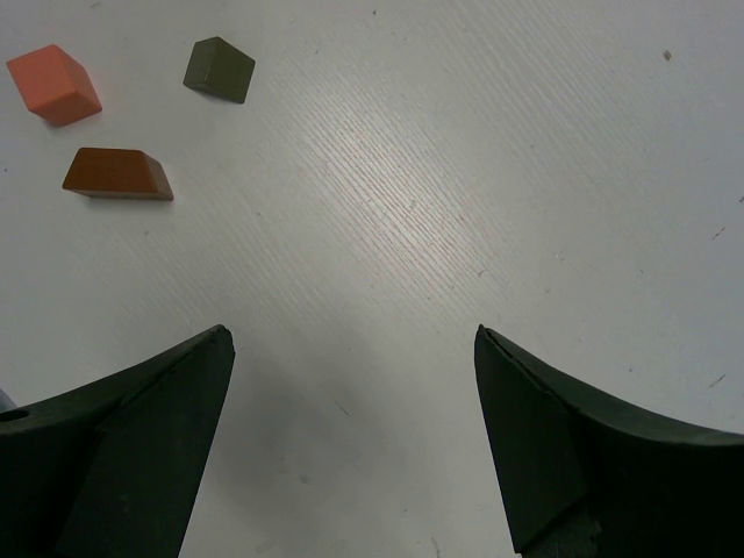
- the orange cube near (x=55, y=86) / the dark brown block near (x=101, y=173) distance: 2.2 in
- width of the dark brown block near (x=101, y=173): 1.1 in
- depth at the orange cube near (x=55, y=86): 10.0 in
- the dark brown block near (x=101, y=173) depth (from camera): 10.1 in
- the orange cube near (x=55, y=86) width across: 1.6 in
